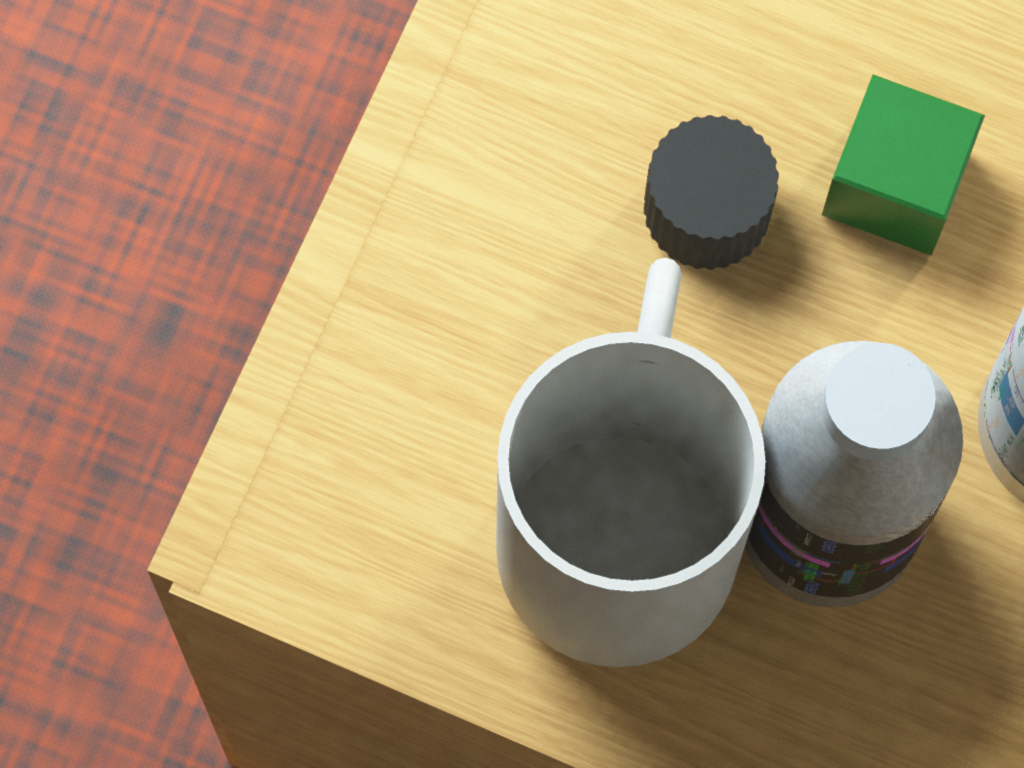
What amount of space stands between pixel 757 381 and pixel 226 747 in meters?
0.374

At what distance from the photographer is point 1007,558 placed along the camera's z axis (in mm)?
1075

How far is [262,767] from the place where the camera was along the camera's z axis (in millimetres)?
1358

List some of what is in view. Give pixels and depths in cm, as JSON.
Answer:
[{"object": "cap", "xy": [710, 192], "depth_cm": 107.4}, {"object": "mug", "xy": [626, 490], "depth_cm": 107.6}]

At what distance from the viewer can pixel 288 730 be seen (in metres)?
1.236

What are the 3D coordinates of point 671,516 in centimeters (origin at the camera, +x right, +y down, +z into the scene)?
(5.0, 4.1, 107.4)

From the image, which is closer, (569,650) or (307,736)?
(569,650)

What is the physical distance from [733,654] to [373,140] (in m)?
0.203

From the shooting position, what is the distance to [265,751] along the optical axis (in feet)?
4.305

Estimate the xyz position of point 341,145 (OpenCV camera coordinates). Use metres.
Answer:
(-0.074, -0.103, 1.494)

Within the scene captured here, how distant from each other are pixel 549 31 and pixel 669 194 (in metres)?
0.082

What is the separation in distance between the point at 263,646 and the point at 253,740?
215mm

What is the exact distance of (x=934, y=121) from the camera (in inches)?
42.30

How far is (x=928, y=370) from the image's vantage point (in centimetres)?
98.4

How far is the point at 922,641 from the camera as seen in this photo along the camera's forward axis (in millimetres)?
1068

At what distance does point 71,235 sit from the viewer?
58.35 inches

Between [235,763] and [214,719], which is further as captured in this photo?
[235,763]

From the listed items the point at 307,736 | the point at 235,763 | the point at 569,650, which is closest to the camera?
the point at 569,650
